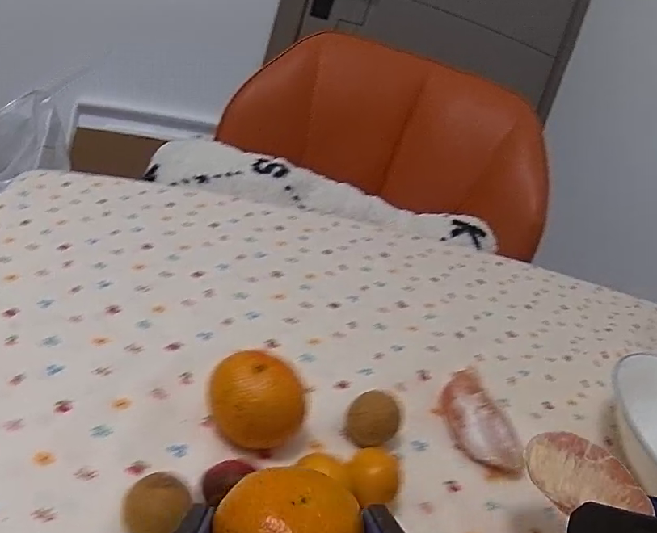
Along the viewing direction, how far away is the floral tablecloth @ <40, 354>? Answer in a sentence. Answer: The floral tablecloth @ <40, 354> lies at roughly 25.9 centimetres from the camera.
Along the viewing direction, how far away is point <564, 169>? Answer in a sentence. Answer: Point <564, 169> lies at roughly 168.2 centimetres from the camera.
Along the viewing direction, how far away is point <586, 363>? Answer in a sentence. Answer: Point <586, 363> lies at roughly 42.0 centimetres from the camera.
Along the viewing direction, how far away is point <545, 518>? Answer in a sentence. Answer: Point <545, 518> lies at roughly 25.5 centimetres from the camera.
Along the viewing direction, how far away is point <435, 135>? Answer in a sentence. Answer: Point <435, 135> lies at roughly 86.3 centimetres from the camera.
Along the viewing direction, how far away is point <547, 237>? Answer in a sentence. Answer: Point <547, 237> lies at roughly 170.5 centimetres from the camera.
